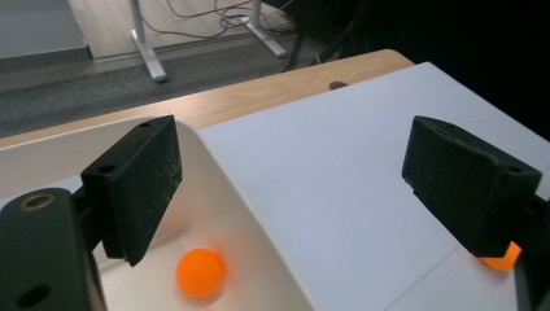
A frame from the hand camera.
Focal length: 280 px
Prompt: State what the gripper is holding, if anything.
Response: The gripper's jaws are open and nothing is held between them.

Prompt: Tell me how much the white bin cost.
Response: The photo can't show what the bin cost, so I can't tell.

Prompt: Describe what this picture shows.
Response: Two dark gripper jaws are spread apart above a table with a white surface and a wooden edge, with an orange ball inside a white bin on the left, another orange object partly hidden behind the right jaw, and metal legs and cables on the floor behind.

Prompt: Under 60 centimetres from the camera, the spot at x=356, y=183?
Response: Yep.

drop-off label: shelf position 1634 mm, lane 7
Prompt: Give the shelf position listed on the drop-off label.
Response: The shelf position on the label is 1634 mm.

